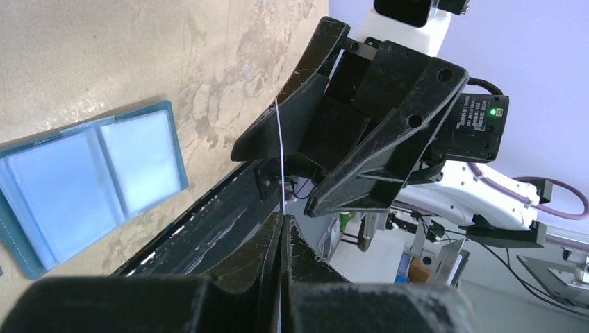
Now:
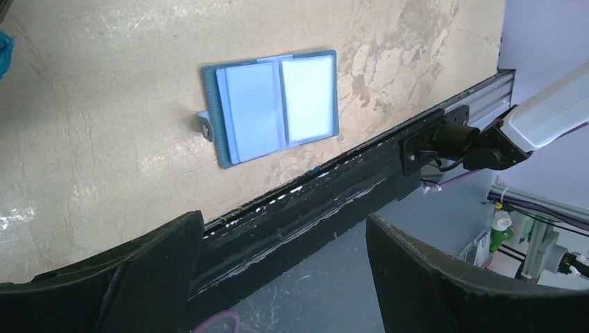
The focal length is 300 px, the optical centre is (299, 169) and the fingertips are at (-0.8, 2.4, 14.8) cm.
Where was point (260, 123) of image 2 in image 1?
[83, 206]
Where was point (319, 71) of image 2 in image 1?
[153, 129]
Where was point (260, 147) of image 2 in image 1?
[88, 235]
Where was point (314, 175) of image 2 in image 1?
[168, 234]
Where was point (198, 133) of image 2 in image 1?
out of view
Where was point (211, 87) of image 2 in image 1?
out of view
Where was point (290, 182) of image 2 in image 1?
[138, 252]
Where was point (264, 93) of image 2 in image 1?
[80, 169]
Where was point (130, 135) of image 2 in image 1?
out of view
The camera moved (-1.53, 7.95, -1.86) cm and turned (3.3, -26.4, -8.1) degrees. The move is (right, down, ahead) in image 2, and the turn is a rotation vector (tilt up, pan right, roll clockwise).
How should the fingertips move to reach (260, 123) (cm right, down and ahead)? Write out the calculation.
Same point in image 1: (83, 206)
Lens distortion: small
Corrected for the turn = (83, 206) rotated by (-3.3, 26.4, 8.1) degrees = (245, 199)
Disparity in y = 199 - 123 = 76 px
Pixels from centre = 199 - 169 = 30 px
Depth = (focal length * move down - pixels from centre * move ahead) / disparity = (300 * 7.95 - 30 * (-1.86)) / 76 = (2385 - (-55.8)) / 76 = 2440.8 / 76 = 32.1 cm
Right of the camera = (x - centre x) * depth / focal length = (260 - 299) * 32.1 / 300 = -4.2 cm
Down from the camera = (y - centre y) * depth / focal length = (123 - 169) * 32.1 / 300 = -4.9 cm
Offset = (right, down, depth) - fingertips = (-4.2, -4.9, 32.1) - (-0.8, 2.4, 14.8) = (-3.4, -7.3, 17.3) cm
Would closing now pinch that exact spot? no
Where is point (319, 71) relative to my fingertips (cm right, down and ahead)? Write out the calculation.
Same point in image 1: (153, 129)
Lens distortion: small
Corrected for the turn = (153, 129) rotated by (-3.3, 26.4, 8.1) degrees = (306, 141)
Disparity in y = 141 - 71 = 70 px
Pixels from centre = 141 - 169 = -28 px
Depth = (focal length * move down - pixels from centre * move ahead) / disparity = (300 * 7.95 - (-28) * (-1.86)) / 70 = (2385 - 52.08) / 70 = 2332.92 / 70 = 33.3 cm
Right of the camera = (x - centre x) * depth / focal length = (319 - 299) * 33.3 / 300 = 2.2 cm
Down from the camera = (y - centre y) * depth / focal length = (71 - 169) * 33.3 / 300 = -10.9 cm
Offset = (right, down, depth) - fingertips = (2.2, -10.9, 33.3) - (-0.8, 2.4, 14.8) = (3.0, -13.3, 18.5) cm
Would closing now pinch that exact spot? no
